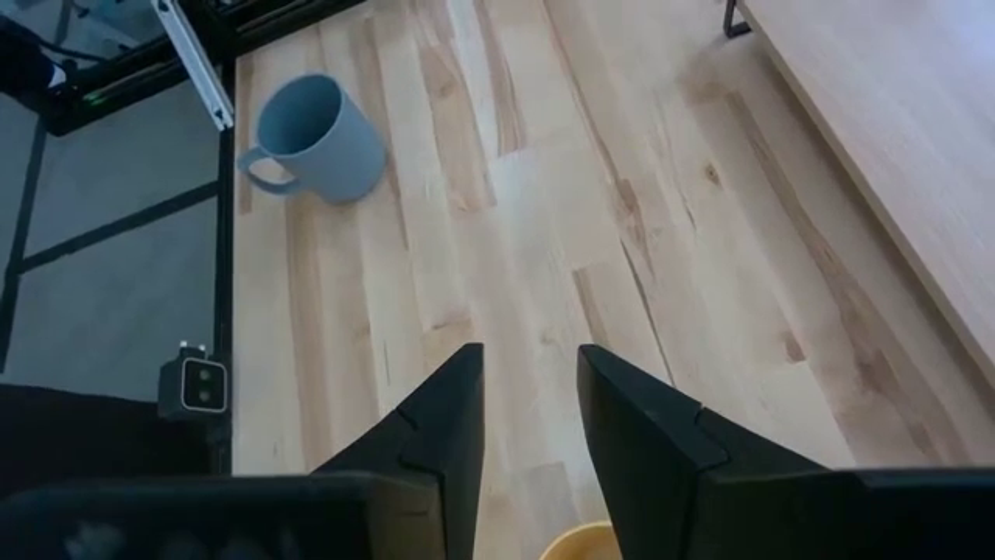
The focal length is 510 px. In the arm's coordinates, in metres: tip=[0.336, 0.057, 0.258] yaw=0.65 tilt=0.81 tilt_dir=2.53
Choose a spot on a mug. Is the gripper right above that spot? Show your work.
Mug: at (302, 114)
Going straight down, the gripper lands at: (632, 454)
Gap right in the image ≈ -0.260 m
Gap up in the image ≈ 0.293 m
Image right, in the arm's axes = (cos(yaw), sin(yaw)) = (cos(0.65), sin(0.65)) = (0.796, 0.605)
Image up, in the arm's axes = (-sin(yaw), cos(yaw)) = (-0.605, 0.796)
Move = gap right * image right + gap up * image up = -0.260 * (0.796, 0.605) + 0.293 * (-0.605, 0.796) = (-0.384, 0.076) m
Target = tip + move = (0.336, 0.057) + (-0.384, 0.076) = (-0.048, 0.133) m
Length of the move = sqrt((-0.384)^2 + 0.076^2) = 0.391 m
Lined up (within 0.02 m)? 0.391 >= 0.02, so no
